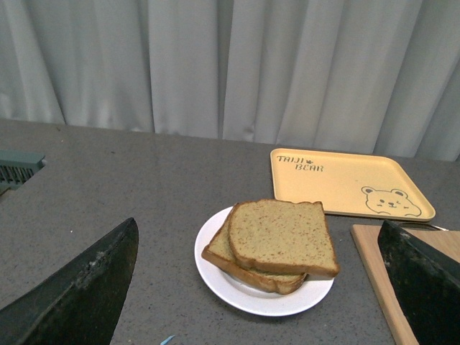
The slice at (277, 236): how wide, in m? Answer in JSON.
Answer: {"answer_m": 0.143}
